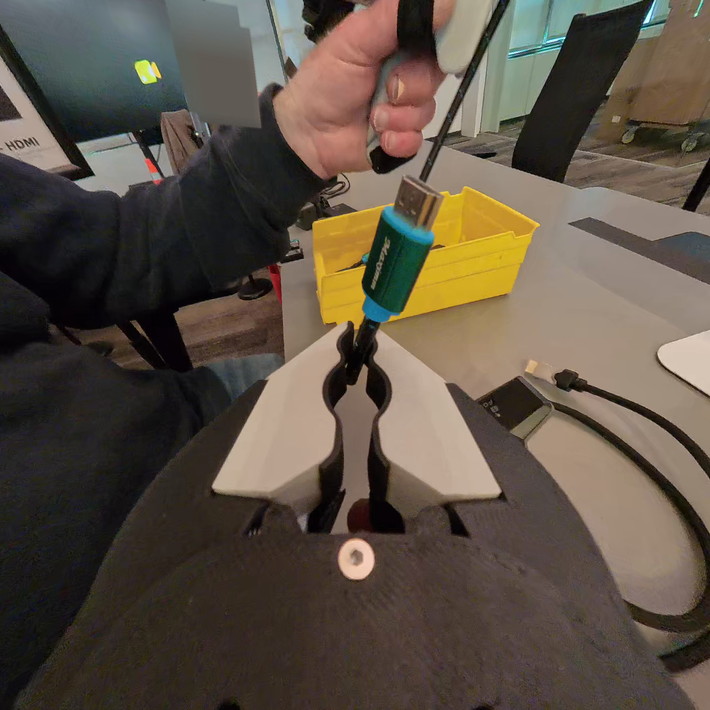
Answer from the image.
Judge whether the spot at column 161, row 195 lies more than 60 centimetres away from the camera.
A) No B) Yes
A
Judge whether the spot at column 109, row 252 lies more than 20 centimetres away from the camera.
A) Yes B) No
A
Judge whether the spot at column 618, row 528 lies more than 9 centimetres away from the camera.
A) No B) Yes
B
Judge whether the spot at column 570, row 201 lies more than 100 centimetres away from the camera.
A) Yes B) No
B
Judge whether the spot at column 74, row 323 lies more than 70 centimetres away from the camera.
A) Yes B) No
B
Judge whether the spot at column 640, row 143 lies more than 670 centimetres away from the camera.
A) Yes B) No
B
